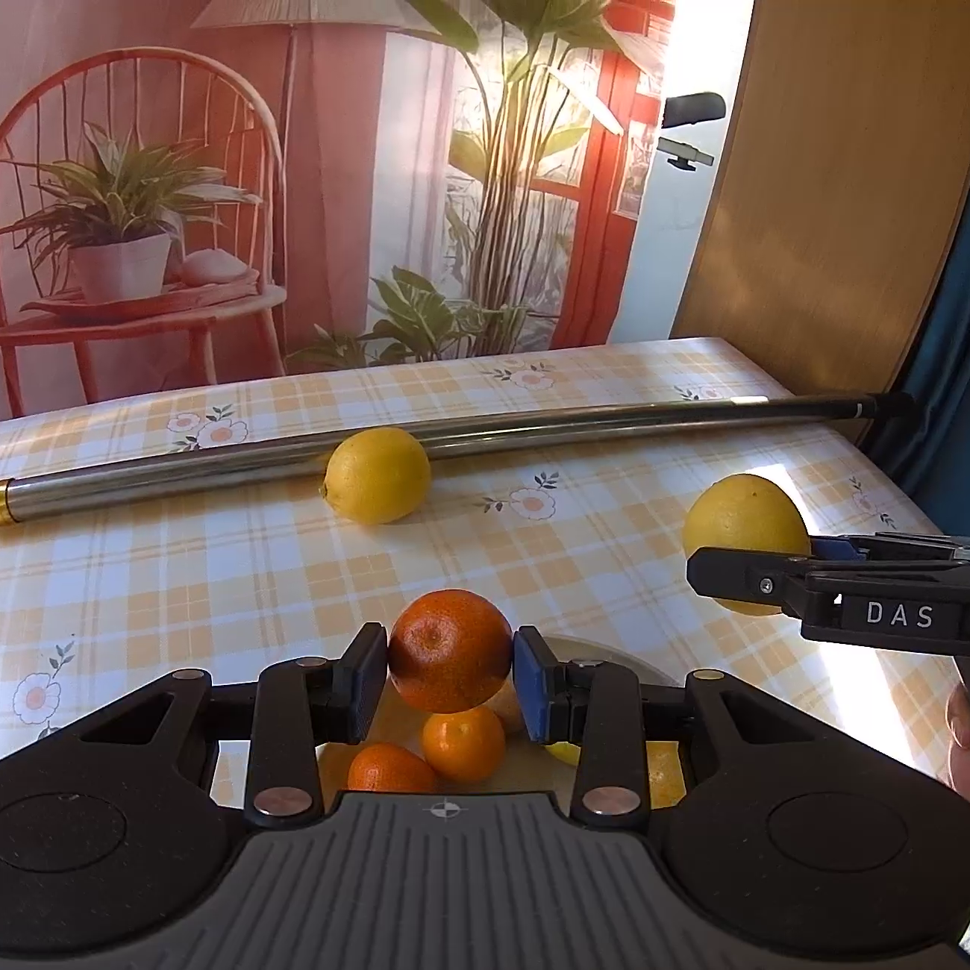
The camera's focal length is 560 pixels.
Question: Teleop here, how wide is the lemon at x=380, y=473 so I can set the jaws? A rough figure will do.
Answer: 6 centimeters

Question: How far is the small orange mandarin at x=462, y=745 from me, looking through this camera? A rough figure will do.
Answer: 20 centimeters

